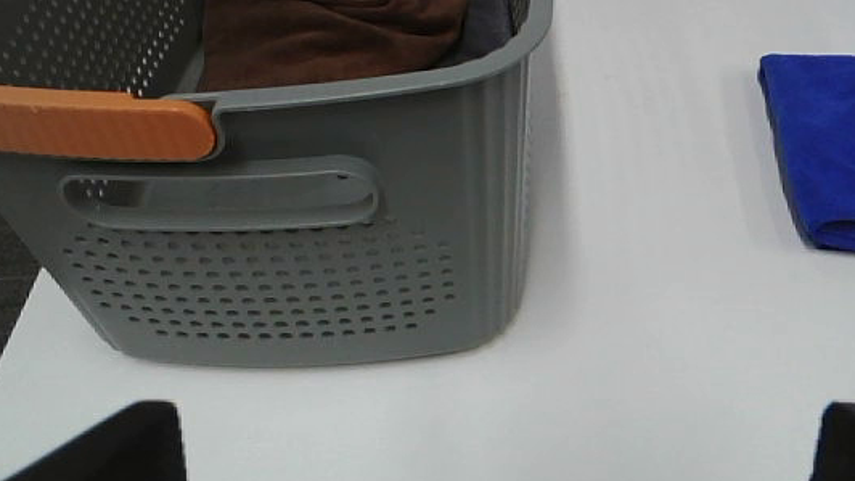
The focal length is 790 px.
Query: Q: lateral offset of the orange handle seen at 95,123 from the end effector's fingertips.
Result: 13.3 cm left
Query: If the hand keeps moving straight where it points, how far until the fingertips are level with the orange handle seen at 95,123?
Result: 16.4 cm
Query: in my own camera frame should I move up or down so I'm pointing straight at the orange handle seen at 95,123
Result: up
